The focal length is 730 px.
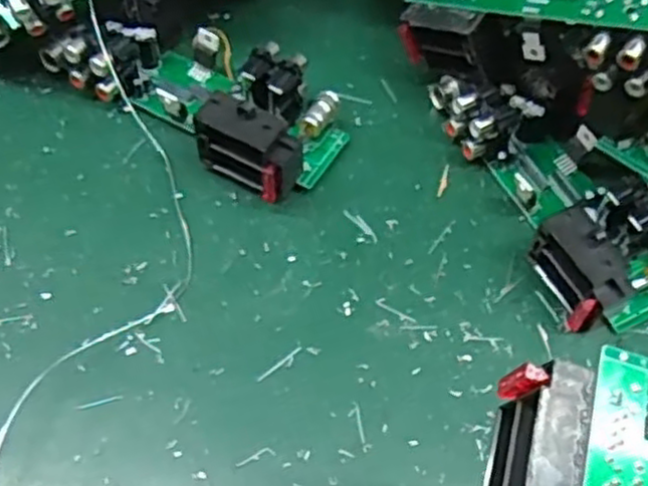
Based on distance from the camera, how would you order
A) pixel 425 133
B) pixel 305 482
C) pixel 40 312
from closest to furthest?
pixel 305 482, pixel 40 312, pixel 425 133

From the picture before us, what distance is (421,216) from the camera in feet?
1.047

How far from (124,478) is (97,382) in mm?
38

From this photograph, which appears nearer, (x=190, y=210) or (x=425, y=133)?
(x=190, y=210)

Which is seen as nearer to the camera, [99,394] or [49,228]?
[99,394]

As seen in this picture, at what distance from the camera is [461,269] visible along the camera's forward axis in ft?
1.004

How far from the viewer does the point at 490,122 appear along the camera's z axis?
318 mm

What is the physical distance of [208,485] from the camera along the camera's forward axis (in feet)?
0.825

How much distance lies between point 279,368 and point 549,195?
0.469 feet

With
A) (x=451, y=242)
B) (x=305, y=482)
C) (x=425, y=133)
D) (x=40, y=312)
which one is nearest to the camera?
(x=305, y=482)

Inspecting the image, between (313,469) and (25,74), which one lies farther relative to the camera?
(25,74)

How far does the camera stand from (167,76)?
1.148ft

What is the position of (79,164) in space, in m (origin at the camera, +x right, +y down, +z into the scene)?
(-0.105, -0.034, 0.324)

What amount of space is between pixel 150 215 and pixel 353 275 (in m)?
0.089

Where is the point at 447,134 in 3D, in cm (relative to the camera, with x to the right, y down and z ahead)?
(5.7, -5.0, 34.3)

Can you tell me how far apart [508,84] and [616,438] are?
0.721 ft

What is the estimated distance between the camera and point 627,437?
0.159m

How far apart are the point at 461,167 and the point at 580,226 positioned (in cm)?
6.7

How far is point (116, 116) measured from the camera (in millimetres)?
341

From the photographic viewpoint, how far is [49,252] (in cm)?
29.9

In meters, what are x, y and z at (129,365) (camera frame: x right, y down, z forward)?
(-0.073, 0.046, 0.274)

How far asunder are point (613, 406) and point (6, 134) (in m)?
0.279

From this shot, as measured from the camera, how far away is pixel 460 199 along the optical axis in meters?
0.326
